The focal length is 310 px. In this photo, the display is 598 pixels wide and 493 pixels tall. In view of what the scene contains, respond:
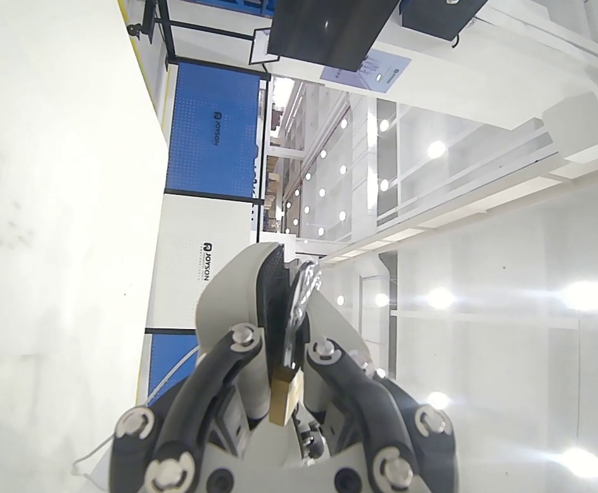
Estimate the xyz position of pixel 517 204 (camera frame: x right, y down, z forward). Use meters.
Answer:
(4.389, -0.843, 6.107)

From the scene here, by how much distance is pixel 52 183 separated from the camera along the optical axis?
9.70 inches

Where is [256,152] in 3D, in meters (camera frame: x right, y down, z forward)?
(-0.479, -1.045, 3.477)

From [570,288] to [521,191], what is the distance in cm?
211.8

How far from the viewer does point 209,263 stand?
3.190m

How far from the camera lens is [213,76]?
348.3 cm

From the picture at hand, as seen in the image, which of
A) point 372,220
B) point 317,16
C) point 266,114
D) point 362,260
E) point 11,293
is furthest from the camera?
point 362,260

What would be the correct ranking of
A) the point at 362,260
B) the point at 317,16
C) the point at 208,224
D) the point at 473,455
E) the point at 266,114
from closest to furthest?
the point at 317,16
the point at 208,224
the point at 266,114
the point at 473,455
the point at 362,260

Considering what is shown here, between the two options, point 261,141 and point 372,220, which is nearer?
point 261,141

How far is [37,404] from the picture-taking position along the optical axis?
0.807 feet

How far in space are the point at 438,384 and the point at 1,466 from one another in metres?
8.000

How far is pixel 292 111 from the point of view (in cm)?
778.1

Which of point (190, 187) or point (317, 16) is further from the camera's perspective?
point (190, 187)

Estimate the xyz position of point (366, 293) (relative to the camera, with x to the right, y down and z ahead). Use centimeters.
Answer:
(187.4, 131.7, 837.8)

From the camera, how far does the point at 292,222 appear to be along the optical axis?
27.428 feet

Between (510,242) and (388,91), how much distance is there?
168.25 inches

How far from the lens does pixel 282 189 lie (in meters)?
8.378

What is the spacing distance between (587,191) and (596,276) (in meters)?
1.480

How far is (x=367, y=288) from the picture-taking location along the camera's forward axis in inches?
329.73

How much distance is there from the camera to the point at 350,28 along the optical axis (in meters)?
2.384

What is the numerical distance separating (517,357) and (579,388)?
43.43 inches

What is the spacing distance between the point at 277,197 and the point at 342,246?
2209mm

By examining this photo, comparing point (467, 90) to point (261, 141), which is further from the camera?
point (467, 90)
